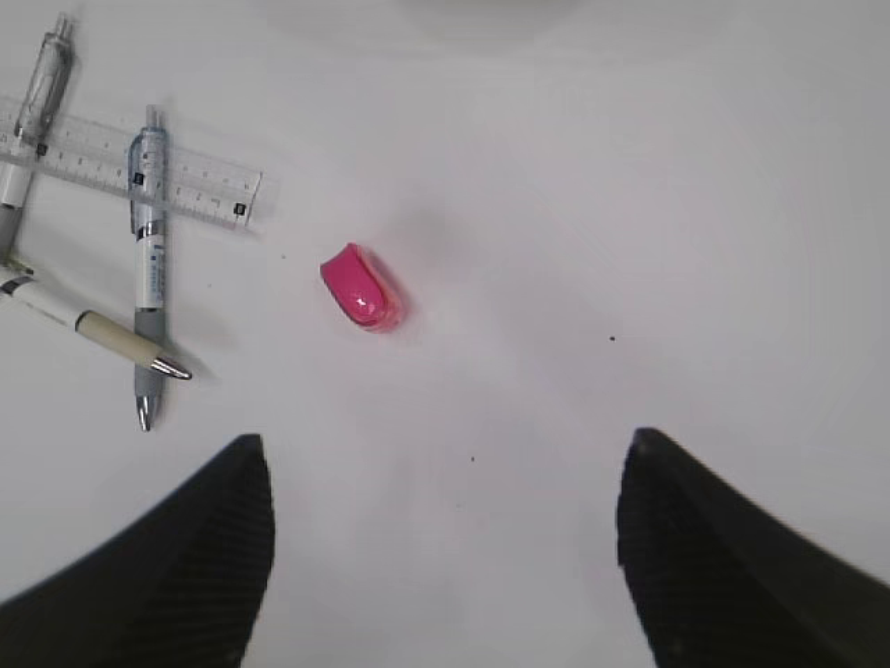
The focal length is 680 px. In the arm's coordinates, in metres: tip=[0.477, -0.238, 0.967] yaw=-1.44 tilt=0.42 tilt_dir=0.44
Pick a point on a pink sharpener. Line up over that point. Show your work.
Pink sharpener: at (356, 284)
Spot straight below the gripper: (488, 352)
Error right in the picture: about -0.052 m
Error up in the picture: about 0.030 m
Picture right, in the arm's axes = (cos(yaw), sin(yaw)) = (cos(-1.44), sin(-1.44)) = (0.130, -0.991)
Picture up, in the arm's axes = (-sin(yaw), cos(yaw)) = (0.991, 0.130)
Move = error right * picture right + error up * picture up = -0.052 * (0.130, -0.991) + 0.030 * (0.991, 0.130) = (0.023, 0.055) m
New position = tip + move = (0.477, -0.238) + (0.023, 0.055) = (0.500, -0.183) m
Length of the move = sqrt(0.023^2 + 0.055^2) = 0.060 m
Lined up before the move (within 0.02 m)? 0.060 >= 0.02, so no
